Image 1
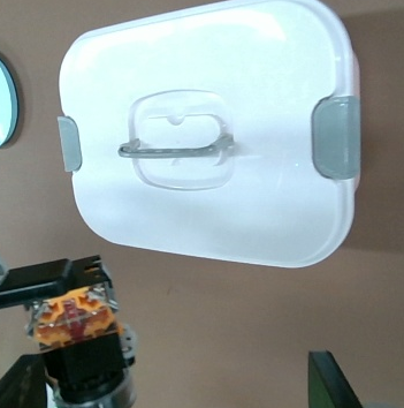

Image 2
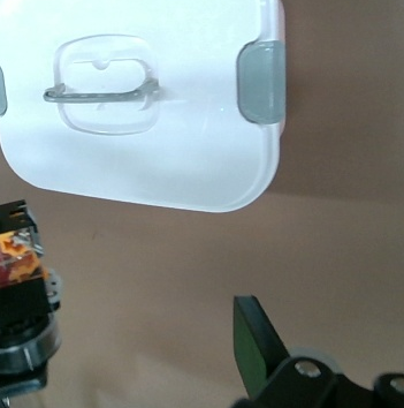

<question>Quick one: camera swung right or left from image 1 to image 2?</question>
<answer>Right.</answer>
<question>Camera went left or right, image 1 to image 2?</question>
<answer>Right.</answer>
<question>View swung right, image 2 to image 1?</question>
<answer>No.</answer>
